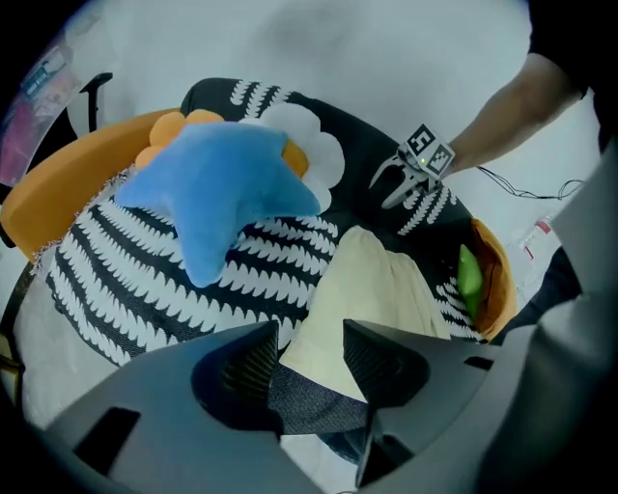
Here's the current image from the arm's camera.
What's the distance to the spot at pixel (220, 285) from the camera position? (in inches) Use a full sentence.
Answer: The estimated depth of the spot at pixel (220, 285) from the camera is 7 inches.
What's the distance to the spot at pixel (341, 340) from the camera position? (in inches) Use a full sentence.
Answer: The estimated depth of the spot at pixel (341, 340) from the camera is 8 inches.
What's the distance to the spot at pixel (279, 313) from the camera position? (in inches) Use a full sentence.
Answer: The estimated depth of the spot at pixel (279, 313) from the camera is 8 inches.
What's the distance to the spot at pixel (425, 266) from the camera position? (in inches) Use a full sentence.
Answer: The estimated depth of the spot at pixel (425, 266) from the camera is 19 inches.
